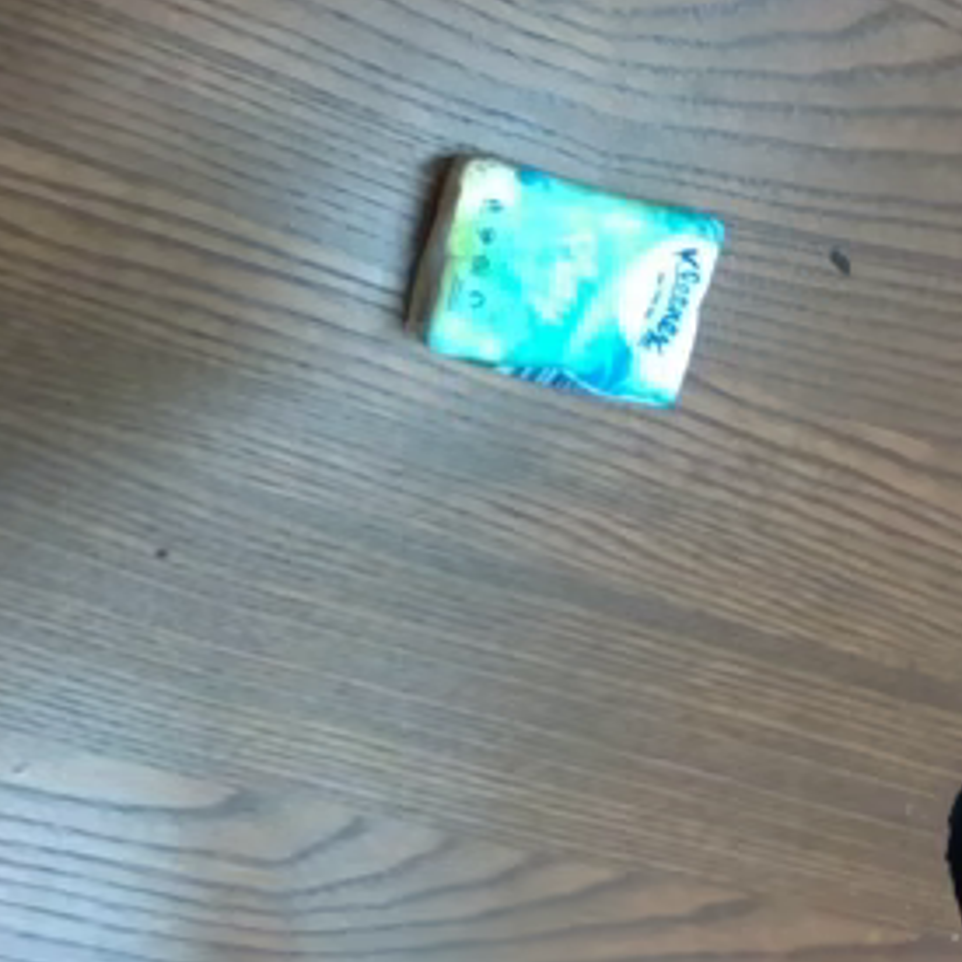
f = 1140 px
How much is the width of the green-and-teal packet located at (561, 271) in millimeters?
Answer:
~51 mm
What is the length of the green-and-teal packet located at (561, 271) at its widest or tallest, whichever is longer in millimeters?
Answer:
~76 mm
How far away from the viewer does the green-and-teal packet located at (561, 271) sit in millimeters?
Answer:
~298 mm
